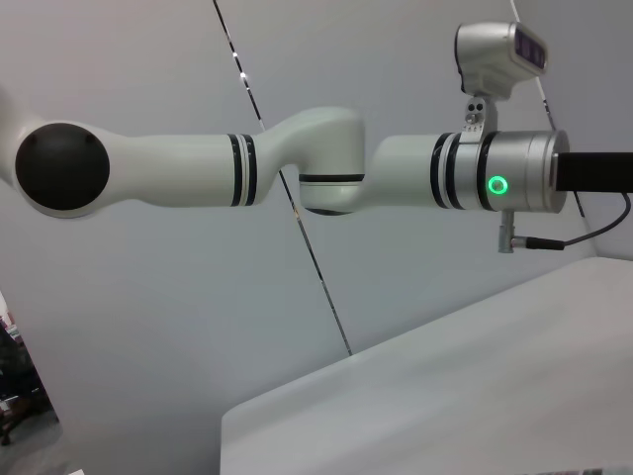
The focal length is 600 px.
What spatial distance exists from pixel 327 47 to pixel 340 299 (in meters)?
0.354

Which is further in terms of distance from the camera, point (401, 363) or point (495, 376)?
point (401, 363)

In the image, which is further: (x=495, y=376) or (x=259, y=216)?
(x=259, y=216)

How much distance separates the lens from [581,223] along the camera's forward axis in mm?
929

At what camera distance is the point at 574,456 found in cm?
45.3

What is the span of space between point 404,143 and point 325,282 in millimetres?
408

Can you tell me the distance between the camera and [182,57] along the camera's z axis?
790 millimetres

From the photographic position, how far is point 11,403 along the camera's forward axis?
14.156 ft

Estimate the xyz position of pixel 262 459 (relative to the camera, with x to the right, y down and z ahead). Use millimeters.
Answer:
(-65, 238, 649)

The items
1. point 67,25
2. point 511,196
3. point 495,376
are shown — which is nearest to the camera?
point 511,196

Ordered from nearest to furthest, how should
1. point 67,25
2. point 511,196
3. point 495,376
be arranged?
point 511,196 → point 495,376 → point 67,25

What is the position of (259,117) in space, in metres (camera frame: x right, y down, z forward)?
(-0.087, -0.166, 0.818)

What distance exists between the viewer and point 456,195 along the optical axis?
466 millimetres

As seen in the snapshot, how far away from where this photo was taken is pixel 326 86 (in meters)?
0.833

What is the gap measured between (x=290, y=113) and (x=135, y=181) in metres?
0.411

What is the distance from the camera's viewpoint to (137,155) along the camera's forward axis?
449mm

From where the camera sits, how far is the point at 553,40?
0.820m

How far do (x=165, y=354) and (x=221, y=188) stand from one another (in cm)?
43.5

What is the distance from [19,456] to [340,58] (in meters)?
3.610

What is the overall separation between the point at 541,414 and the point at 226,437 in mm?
392

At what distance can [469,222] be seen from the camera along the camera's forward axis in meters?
0.895

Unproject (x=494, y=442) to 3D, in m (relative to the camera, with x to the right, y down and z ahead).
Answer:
(0.145, 0.173, 0.513)

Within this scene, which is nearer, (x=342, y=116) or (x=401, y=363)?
(x=342, y=116)
